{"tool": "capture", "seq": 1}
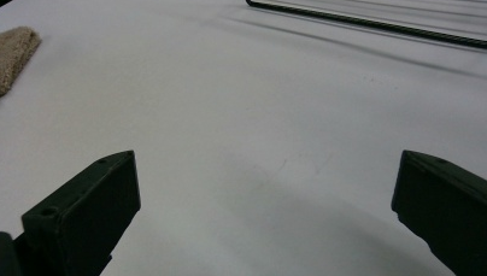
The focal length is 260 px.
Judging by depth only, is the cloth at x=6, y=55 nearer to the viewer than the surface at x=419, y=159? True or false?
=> False.
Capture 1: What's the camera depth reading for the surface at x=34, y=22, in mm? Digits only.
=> 384
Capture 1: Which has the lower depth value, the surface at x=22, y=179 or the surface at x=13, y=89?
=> surface at x=22, y=179
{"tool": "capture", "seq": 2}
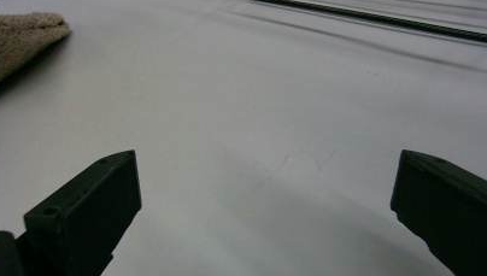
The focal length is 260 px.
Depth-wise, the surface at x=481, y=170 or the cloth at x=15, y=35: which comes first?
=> surface at x=481, y=170
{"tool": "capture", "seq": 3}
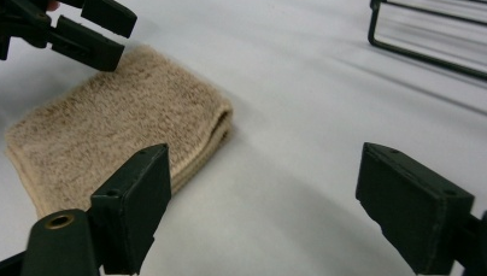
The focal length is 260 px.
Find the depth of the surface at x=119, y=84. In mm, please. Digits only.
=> 198
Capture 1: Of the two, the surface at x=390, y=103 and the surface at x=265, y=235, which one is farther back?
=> surface at x=390, y=103
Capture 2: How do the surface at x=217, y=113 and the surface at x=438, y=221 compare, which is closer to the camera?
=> surface at x=438, y=221
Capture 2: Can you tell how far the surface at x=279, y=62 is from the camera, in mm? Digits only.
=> 195
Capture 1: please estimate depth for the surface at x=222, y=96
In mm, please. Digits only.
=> 192
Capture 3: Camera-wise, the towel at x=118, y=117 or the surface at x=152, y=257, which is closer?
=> surface at x=152, y=257
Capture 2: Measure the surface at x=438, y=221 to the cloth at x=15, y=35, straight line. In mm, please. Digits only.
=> 361
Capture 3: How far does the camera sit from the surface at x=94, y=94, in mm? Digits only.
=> 196
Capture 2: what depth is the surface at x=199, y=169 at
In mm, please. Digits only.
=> 156
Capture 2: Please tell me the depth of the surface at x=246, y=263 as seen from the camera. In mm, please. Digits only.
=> 120
